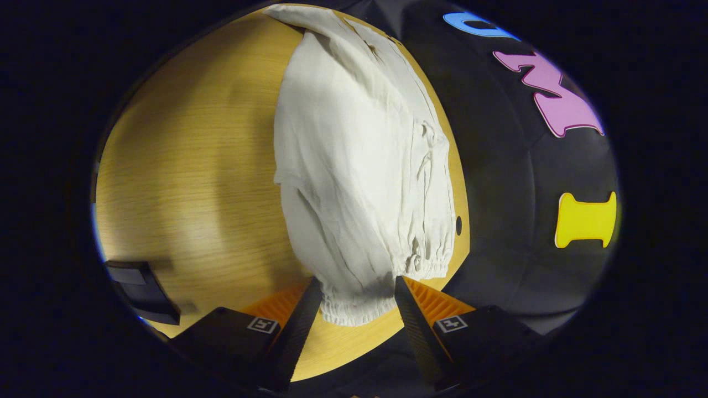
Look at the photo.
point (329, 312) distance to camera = 5.1in
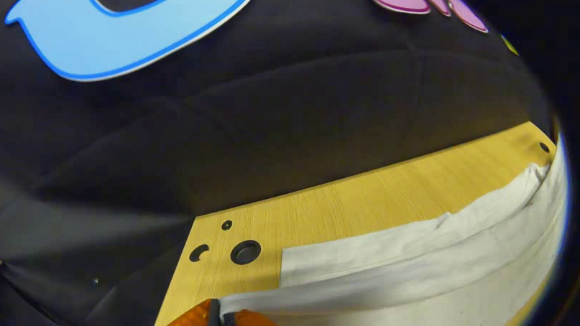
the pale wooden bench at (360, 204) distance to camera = 15.0in
